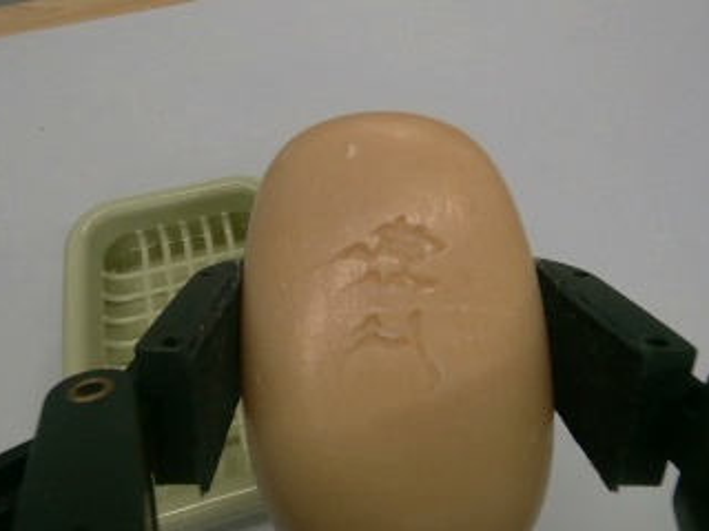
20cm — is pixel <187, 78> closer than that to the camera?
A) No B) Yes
A)
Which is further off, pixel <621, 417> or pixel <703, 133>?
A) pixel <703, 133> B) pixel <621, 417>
A)
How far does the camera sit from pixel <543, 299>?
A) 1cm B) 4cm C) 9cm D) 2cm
C)
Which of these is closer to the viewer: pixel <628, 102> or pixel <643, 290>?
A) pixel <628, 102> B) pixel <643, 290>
B)
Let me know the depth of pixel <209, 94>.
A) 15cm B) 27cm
B)
